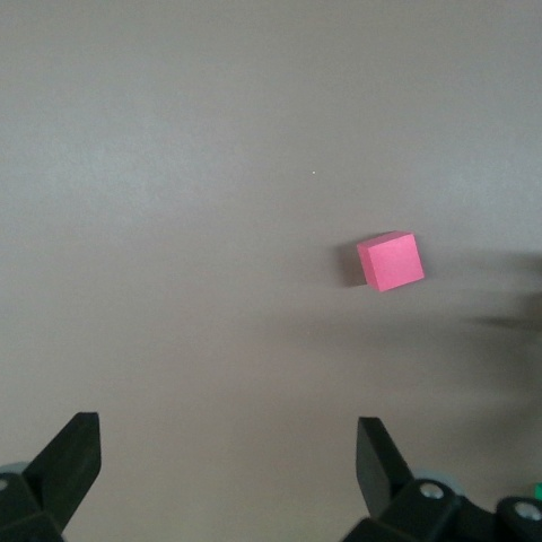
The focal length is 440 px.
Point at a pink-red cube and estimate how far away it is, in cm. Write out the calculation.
Pixel: (390, 256)
Opposite edges: (364, 268), (418, 252)
Apparent size = √((418 − 364)² + (268 − 252)²) = 56 px
True size ≈ 6.9 cm
Distance = focal length × true size ÷ apparent size = 440 × 6.9 ÷ 56 = 54.2 cm
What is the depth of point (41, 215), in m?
0.595
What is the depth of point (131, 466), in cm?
65.0
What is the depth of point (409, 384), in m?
0.634
